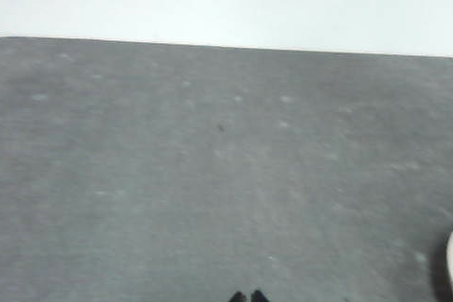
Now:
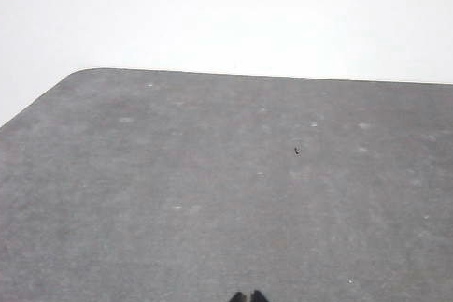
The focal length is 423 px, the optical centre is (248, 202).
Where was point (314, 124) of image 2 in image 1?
[238, 98]
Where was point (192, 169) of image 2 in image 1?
[115, 151]
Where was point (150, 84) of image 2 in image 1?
[65, 55]
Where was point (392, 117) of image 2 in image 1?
[313, 89]
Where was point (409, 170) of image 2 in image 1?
[326, 144]
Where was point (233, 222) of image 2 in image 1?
[159, 205]
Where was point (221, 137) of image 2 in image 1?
[145, 115]
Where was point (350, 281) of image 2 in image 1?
[271, 258]
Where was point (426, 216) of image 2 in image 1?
[340, 190]
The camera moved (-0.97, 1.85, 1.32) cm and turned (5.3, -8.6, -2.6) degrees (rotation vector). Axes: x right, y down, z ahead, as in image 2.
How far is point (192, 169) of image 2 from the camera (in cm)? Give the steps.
Match in image 1: (115, 151)
Lens distortion: small
Corrected for the turn = (115, 151) rotated by (-5.3, 8.6, 2.6) degrees = (184, 187)
Shift in y = 187 - 169 = 18 px
Pixels from centre = 187 - 202 = -15 px
Depth = (focal length * move down - pixels from centre * move ahead) / shift = (423 * 1.85 - (-15) * 1.32) / 18 = (782.55 - (-19.8)) / 18 = 802.35 / 18 = 44.6 cm
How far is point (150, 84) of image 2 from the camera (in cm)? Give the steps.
Match in image 1: (65, 55)
Lens distortion: small
Corrected for the turn = (65, 55) rotated by (-5.3, 8.6, 2.6) degrees = (145, 98)
Shift in y = 98 - 84 = 14 px
Pixels from centre = 98 - 202 = -104 px
Depth = (focal length * move down - pixels from centre * move ahead) / shift = (423 * 1.85 - (-104) * 1.32) / 14 = (782.55 - (-137.28)) / 14 = 919.83 / 14 = 65.7 cm
